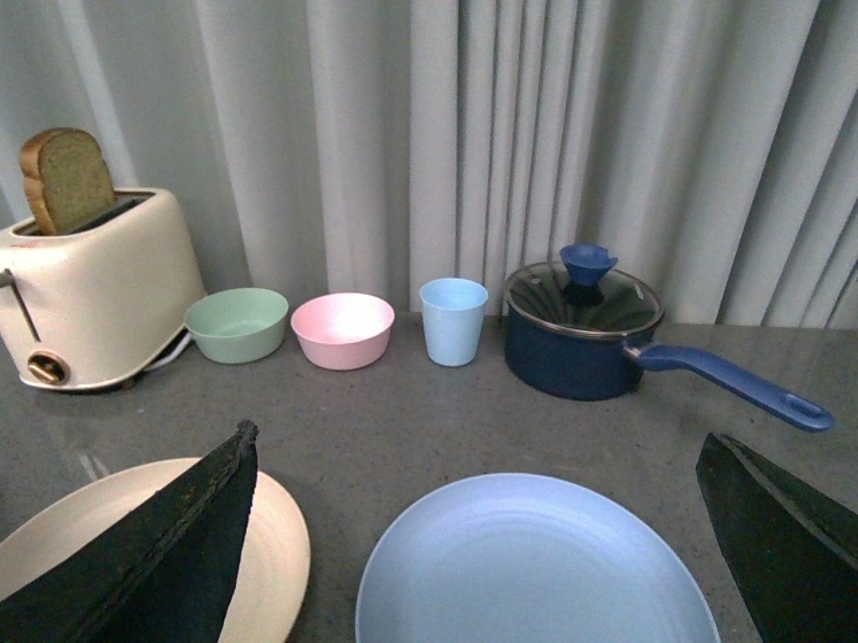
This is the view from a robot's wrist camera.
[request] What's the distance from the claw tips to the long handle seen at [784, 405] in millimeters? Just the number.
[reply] 412
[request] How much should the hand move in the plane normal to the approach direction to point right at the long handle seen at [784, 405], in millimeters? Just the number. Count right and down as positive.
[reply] [267, 188]
